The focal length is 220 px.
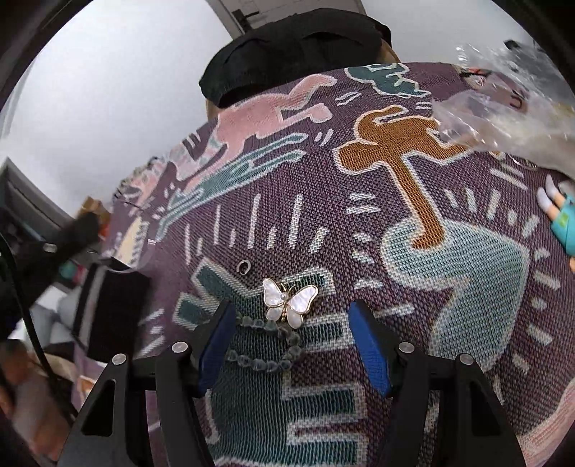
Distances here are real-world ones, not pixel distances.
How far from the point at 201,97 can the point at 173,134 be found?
381 mm

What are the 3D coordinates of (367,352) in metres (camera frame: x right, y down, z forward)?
(0.034, 0.047, 0.087)

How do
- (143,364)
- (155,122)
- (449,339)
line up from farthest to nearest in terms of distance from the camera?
(155,122) > (449,339) > (143,364)

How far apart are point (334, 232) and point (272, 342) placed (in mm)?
88

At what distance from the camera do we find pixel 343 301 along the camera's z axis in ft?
0.431

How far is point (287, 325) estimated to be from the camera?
0.450ft

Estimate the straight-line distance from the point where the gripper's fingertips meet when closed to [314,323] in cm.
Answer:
1.7

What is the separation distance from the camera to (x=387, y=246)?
0.136m

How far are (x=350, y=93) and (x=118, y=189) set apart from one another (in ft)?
6.757

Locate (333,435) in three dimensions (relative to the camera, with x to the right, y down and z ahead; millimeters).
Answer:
(24, 106, 90)

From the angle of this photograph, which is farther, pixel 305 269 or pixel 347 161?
pixel 347 161

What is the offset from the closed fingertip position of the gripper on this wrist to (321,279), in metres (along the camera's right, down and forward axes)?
(0.019, -0.015, 0.015)

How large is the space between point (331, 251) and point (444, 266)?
0.078 meters

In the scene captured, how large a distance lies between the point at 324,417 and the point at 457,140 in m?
0.247

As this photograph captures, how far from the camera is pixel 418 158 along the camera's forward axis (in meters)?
0.158

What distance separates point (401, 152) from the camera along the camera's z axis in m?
0.169

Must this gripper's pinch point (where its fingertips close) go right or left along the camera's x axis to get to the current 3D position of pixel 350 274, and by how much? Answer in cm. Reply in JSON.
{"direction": "right", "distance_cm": 3.7}

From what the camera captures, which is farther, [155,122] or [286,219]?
[155,122]

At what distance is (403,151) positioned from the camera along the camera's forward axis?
0.550ft

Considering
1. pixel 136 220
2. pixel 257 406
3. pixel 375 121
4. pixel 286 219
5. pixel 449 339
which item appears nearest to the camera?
pixel 449 339

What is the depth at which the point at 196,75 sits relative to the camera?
1.061 meters

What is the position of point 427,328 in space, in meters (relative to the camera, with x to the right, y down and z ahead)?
(0.077, 0.046, 0.102)

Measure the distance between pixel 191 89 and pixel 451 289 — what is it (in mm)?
1723

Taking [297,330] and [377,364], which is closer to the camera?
[377,364]

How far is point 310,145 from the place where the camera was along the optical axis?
22.1 cm

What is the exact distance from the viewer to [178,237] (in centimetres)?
23.9

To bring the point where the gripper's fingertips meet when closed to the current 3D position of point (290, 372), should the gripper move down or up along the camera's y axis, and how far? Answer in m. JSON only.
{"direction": "down", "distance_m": 0.040}
